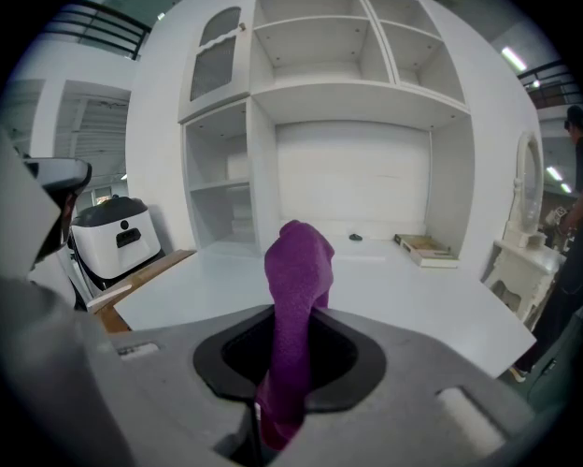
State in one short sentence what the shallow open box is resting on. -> The shallow open box is on the white desk.
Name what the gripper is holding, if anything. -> A purple cloth
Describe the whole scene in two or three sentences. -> A gripper holds a piece of purple fabric in front of a white desk with shelves and cabinets built above it. A shallow open box and a small dark object sit on the desk. A white and black machine is off to the left, and a person in dark clothing is partly visible at the right edge.
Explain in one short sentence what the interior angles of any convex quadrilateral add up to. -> The interior angles of any convex quadrilateral add up to 360 degrees.
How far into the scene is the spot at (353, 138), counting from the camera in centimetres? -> 48.4
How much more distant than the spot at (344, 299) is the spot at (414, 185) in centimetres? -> 21.3
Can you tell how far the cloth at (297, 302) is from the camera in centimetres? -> 9.1
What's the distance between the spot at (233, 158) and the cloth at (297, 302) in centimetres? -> 70.9
